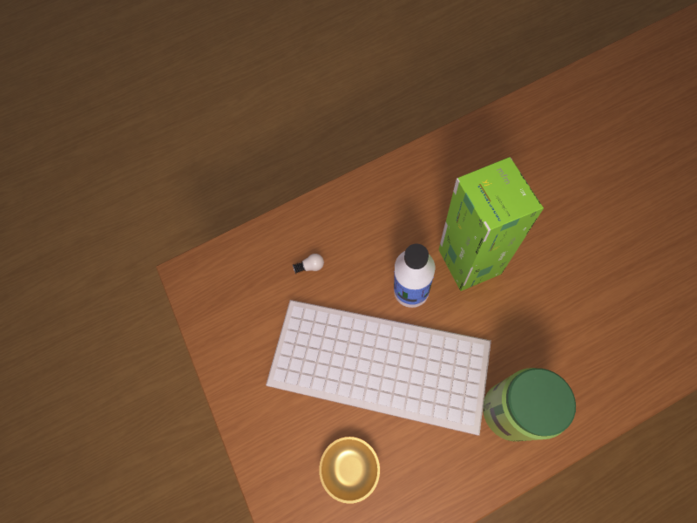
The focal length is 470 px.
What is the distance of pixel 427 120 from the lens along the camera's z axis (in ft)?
5.36

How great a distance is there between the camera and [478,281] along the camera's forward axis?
0.71m

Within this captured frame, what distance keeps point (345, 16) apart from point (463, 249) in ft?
5.09

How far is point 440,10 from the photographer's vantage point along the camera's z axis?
71.69 inches

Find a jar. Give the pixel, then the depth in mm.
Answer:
(530,405), 515 mm

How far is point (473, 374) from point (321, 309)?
0.773 feet

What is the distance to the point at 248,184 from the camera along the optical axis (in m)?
1.59

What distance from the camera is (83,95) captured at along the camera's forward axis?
180.1cm

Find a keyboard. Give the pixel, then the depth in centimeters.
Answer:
[382, 366], 66.6 centimeters

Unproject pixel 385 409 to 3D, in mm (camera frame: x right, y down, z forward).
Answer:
(51, 203, 647)

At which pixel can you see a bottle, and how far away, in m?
(413, 275), 0.609 m

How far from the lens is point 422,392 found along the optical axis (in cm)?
65.2

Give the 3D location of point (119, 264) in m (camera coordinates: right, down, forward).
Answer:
(-0.736, 0.010, 1.519)

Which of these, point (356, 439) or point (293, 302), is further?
point (293, 302)

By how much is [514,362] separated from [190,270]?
0.52 m

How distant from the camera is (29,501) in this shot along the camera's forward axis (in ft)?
4.17

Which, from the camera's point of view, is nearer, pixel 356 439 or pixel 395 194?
pixel 356 439

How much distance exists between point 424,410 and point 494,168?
1.080ft

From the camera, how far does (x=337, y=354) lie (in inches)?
26.80

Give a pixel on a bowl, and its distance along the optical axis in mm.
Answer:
[349,470], 631 mm

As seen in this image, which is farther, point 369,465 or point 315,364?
point 315,364
